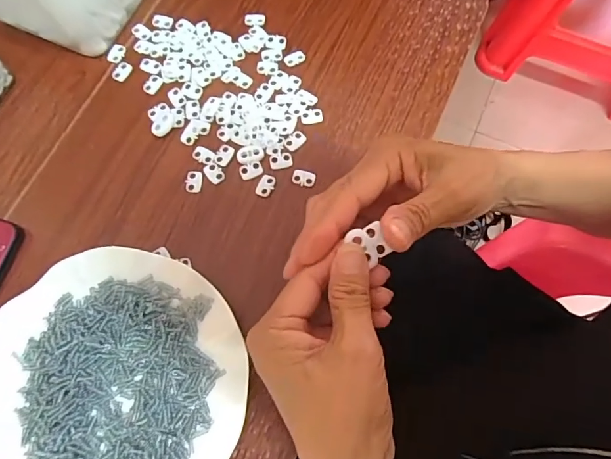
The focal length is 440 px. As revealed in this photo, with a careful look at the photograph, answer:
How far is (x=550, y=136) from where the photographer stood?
1051 mm

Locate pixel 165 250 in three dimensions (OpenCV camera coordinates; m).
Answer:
(-0.111, 0.016, 0.349)

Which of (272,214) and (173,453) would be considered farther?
(272,214)

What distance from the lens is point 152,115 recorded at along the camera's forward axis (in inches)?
15.09

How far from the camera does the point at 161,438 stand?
0.296 m

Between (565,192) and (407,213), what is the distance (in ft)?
0.467

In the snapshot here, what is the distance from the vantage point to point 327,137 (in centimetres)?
37.9

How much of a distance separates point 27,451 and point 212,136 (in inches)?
10.43

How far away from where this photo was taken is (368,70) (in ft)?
1.309

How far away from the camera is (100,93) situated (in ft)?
1.292

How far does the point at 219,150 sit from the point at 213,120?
2.9 centimetres

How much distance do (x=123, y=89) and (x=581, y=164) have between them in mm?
377

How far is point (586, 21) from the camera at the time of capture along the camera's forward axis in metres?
1.215

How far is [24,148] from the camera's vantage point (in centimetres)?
38.2

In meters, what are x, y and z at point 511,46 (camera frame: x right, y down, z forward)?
(0.439, -0.390, 0.939)

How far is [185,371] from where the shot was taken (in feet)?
1.019

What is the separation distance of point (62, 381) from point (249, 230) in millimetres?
169

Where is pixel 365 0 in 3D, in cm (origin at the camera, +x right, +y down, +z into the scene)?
(5.7, -21.9, 42.1)

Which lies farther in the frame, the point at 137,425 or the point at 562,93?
the point at 562,93

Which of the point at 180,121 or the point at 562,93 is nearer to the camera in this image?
the point at 180,121

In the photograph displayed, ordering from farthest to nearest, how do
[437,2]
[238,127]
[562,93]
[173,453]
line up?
[562,93], [437,2], [238,127], [173,453]

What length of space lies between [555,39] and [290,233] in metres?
0.800

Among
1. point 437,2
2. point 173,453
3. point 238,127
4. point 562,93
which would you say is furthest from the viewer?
point 562,93
